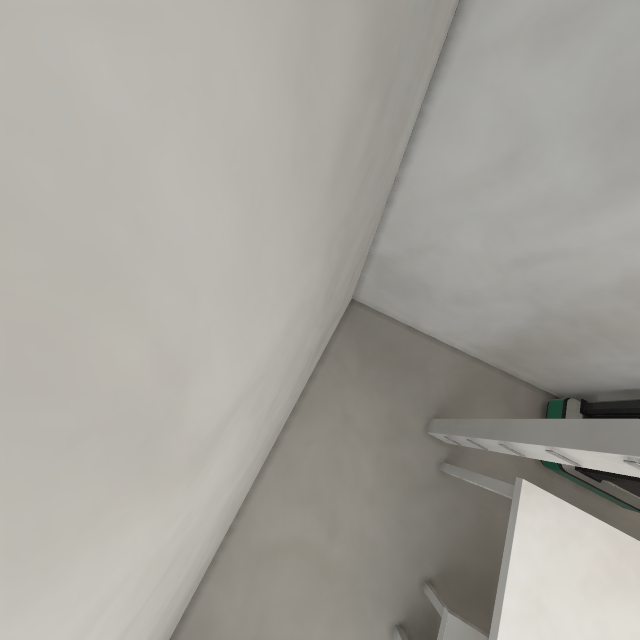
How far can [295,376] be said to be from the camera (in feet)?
3.381

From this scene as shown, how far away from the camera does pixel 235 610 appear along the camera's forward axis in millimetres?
1307

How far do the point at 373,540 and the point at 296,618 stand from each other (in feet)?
1.816

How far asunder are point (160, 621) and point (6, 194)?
4.167ft

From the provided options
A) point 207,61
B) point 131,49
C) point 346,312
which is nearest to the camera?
point 131,49

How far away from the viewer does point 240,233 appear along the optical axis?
21.8 cm

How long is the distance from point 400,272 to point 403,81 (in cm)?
109.7

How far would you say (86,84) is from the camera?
0.090m

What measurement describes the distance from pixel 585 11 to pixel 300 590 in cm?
243.5

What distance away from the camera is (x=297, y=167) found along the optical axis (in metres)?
0.256

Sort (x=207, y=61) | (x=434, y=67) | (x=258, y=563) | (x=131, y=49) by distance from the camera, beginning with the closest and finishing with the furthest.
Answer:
(x=131, y=49)
(x=207, y=61)
(x=434, y=67)
(x=258, y=563)

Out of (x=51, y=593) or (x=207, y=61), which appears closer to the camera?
(x=207, y=61)

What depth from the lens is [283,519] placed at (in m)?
1.466

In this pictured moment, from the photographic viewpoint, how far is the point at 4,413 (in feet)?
0.375

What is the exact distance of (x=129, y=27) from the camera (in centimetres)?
9.3

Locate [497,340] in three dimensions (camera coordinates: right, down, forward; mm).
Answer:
(1180, 136, 1604)

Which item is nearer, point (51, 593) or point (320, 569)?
point (51, 593)

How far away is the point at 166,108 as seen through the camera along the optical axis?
11.8 centimetres

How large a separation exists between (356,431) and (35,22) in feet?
6.051

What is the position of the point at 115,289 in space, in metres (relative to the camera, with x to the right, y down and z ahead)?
(-0.115, -0.017, 0.136)

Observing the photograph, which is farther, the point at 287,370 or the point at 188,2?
the point at 287,370

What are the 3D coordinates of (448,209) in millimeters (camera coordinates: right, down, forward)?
(550, -473, 1032)

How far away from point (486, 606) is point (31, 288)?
231.1 centimetres
